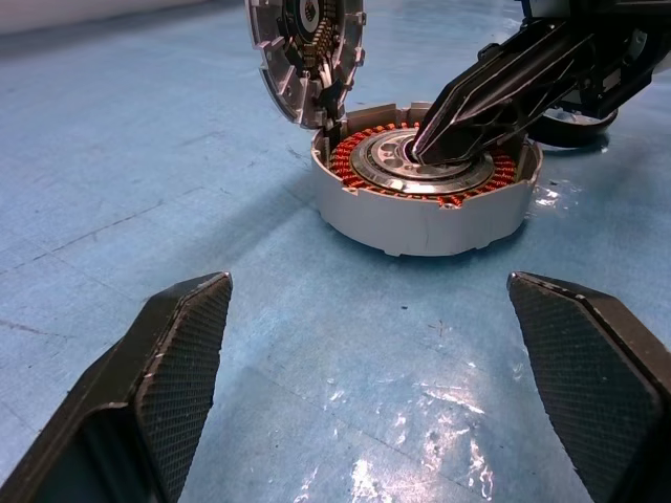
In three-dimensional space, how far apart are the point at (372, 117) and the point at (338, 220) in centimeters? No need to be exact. 7 centimetres
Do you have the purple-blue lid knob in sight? No
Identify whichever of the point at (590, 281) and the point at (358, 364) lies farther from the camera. The point at (590, 281)
